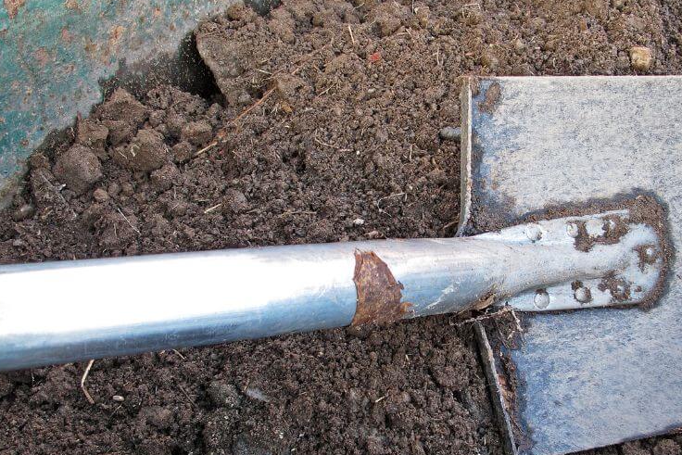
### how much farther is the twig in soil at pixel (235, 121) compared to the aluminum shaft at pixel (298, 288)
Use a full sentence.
The range offset of the twig in soil at pixel (235, 121) beyond the aluminum shaft at pixel (298, 288) is 0.141 metres.

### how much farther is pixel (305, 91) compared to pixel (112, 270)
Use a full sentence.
The range offset of pixel (305, 91) beyond pixel (112, 270) is 0.198 metres.

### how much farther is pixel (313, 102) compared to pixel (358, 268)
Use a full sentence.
The range offset of pixel (313, 102) beyond pixel (358, 268) is 0.123 metres.

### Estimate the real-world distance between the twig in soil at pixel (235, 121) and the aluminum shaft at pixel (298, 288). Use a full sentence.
The 3D distance between the twig in soil at pixel (235, 121) and the aluminum shaft at pixel (298, 288) comes to 0.180 metres.

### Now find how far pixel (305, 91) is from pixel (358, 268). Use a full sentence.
From pixel (358, 268) to pixel (305, 91) it is 0.173 metres.

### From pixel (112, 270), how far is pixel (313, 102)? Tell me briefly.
Straight-line distance, pixel (112, 270) to pixel (313, 102): 0.229 metres.

